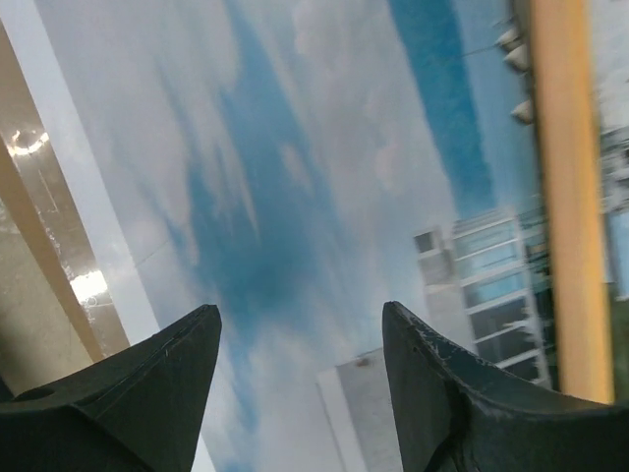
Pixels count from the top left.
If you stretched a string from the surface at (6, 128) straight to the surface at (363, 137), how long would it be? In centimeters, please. My estimate is 15.1 cm.
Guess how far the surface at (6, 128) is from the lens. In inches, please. The depth is 6.9 in.
